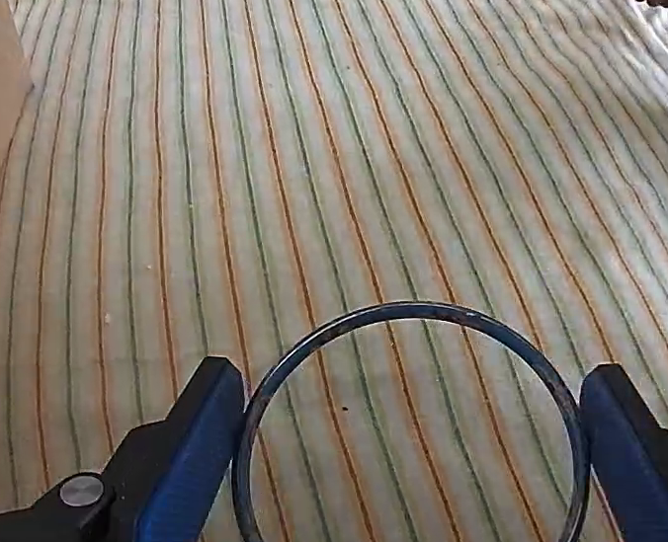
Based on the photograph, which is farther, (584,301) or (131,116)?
(131,116)

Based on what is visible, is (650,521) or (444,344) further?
(444,344)

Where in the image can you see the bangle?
(245, 442)

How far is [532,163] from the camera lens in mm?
190

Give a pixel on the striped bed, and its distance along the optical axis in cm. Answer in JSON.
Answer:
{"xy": [404, 146], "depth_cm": 19.3}

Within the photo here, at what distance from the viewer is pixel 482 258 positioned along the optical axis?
171 mm

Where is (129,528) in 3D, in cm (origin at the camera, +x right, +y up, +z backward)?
(-2.8, -3.4, -7.3)

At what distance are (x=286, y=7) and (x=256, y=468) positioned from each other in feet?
0.606

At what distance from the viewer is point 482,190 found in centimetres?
18.4

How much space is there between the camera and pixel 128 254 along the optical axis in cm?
16.9

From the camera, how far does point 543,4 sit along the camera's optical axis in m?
0.242

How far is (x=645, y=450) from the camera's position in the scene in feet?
0.269

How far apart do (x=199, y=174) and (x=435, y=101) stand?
0.085 meters

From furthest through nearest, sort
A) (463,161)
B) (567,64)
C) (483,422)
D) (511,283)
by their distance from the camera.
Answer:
(567,64)
(463,161)
(511,283)
(483,422)

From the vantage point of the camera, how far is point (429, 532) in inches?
5.11

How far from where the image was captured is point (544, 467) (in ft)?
0.453

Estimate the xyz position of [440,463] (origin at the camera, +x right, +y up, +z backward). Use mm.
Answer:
(24, -46, -139)

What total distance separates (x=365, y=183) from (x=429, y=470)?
8.9 cm

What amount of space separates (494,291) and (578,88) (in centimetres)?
10.0
